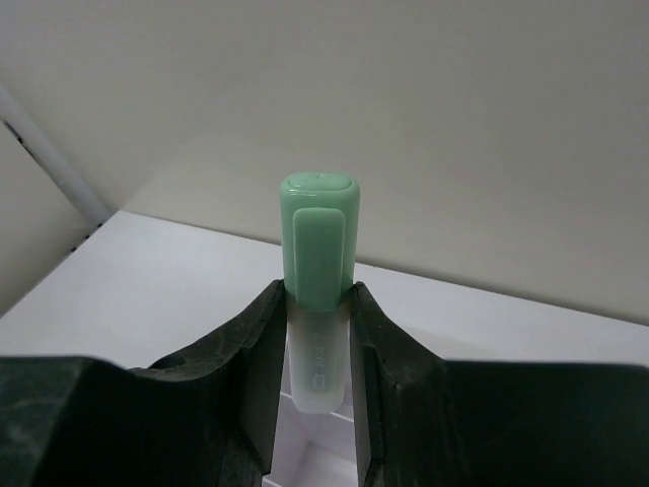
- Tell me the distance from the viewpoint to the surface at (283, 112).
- The camera is 37.8 centimeters from the surface at (283, 112).
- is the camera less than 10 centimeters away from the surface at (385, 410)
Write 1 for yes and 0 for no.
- 1
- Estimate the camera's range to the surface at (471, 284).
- The surface at (471, 284) sits about 45.2 centimeters away.
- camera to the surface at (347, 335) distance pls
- Somewhere near 14.9 centimeters.
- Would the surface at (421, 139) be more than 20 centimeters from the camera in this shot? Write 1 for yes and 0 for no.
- 1
